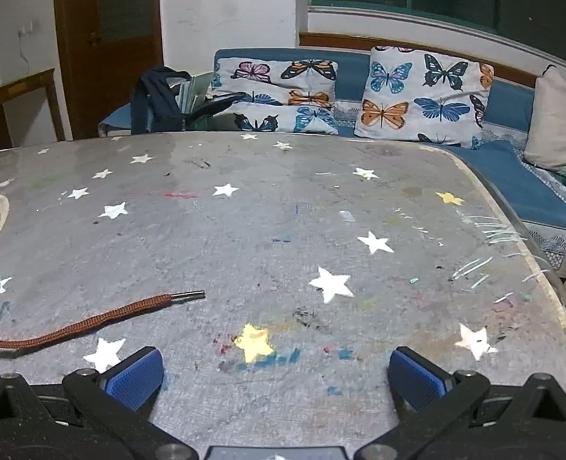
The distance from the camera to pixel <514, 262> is 21.7 cm.
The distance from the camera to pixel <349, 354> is 15.5 cm.
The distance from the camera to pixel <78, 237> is 24.1 cm.
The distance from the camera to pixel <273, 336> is 16.5 cm.
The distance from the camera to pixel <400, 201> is 28.7 cm.
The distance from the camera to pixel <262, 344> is 16.1 cm.
